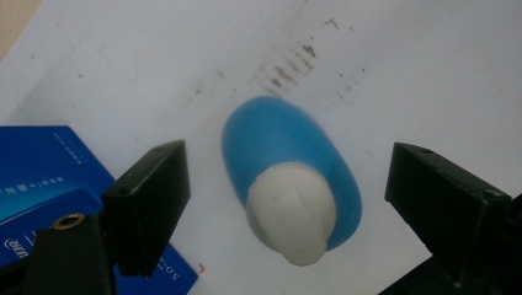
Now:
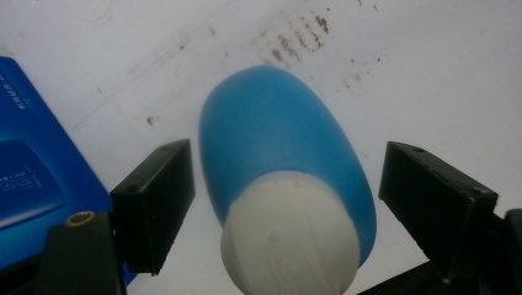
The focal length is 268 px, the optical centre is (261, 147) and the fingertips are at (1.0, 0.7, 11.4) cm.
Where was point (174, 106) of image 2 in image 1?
[198, 139]
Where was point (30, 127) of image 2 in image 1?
[87, 177]
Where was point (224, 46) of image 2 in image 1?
[232, 84]
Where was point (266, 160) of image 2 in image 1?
[270, 157]
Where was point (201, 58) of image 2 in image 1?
[214, 97]
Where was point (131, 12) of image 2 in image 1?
[153, 72]
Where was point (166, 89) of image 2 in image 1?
[190, 126]
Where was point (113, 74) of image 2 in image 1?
[146, 123]
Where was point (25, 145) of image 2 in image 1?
[86, 192]
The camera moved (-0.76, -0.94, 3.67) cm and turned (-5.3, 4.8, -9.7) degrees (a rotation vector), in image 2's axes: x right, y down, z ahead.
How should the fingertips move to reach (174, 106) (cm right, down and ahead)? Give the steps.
In image 1: (198, 139)
Lens distortion: small
Corrected for the turn = (198, 139) rotated by (5.3, -4.8, 9.7) degrees = (178, 101)
Parallax in y = 101 - 106 = -5 px, too small to triangulate
Estimated depth ≈ 25.2 cm
Right of the camera = (x - centre x) * depth / focal length = (174 - 261) * 25.2 / 268 = -8.2 cm
Down from the camera = (y - centre y) * depth / focal length = (106 - 147) * 25.2 / 268 = -3.9 cm
Offset = (right, down, depth) - fingertips = (-8.2, -3.9, 25.2) - (1.0, 0.7, 11.4) = (-9.2, -4.6, 13.8) cm
If I closed now, would that point be between the fingertips? no
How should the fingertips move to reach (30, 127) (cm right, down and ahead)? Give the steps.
In image 1: (87, 177)
Lens distortion: small
Corrected for the turn = (87, 177) rotated by (5.3, -4.8, 9.7) degrees = (53, 120)
Parallax in x = 53 - 30 = 23 px
Pixels from centre = 53 - 261 = -208 px
Depth = (focal length * move right - pixels from centre * move ahead) / parallax = (268 * (-0.76) - (-208) * 3.67) / 23 = (-203.68 - (-763.36)) / 23 = 559.68 / 23 = 24.3 cm
Right of the camera ≈ -21.2 cm
Down from the camera ≈ -1.9 cm
Offset = (right, down, depth) - fingertips = (-21.2, -1.9, 24.3) - (1.0, 0.7, 11.4) = (-22.2, -2.6, 12.9) cm
If I closed now, would that point be between the fingertips? no
